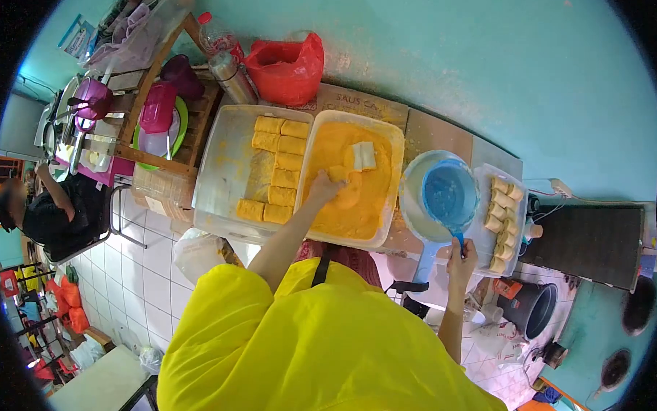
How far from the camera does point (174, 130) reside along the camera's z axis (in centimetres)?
51.8

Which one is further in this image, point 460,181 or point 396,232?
point 396,232

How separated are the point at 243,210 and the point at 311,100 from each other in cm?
37.7

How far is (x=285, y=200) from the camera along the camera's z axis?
58.5 centimetres

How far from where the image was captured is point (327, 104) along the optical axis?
0.626 meters

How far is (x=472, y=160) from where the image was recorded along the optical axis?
644 millimetres

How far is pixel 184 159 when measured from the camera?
1.763 ft

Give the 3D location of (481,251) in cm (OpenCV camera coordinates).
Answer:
(55.9, 16.7, 66.2)

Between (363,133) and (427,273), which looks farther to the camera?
(363,133)

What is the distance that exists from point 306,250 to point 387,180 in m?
0.326

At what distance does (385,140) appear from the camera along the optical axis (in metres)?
0.591

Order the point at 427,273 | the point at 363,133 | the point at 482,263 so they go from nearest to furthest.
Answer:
the point at 427,273 < the point at 363,133 < the point at 482,263

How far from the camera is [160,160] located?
0.429m

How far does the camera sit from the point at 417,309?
1.242 m

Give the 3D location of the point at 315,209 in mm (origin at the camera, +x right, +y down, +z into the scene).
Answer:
(-26, 8, 453)

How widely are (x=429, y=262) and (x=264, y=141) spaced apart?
0.544 m

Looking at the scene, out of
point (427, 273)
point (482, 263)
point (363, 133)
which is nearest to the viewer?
point (427, 273)

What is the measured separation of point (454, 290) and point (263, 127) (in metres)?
0.624

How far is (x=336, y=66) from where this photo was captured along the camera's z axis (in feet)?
1.850

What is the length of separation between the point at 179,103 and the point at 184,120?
0.252ft

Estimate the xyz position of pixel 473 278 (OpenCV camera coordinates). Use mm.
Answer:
(646, 322, 806)

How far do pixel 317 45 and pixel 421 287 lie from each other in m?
0.665

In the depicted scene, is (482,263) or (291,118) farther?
(482,263)
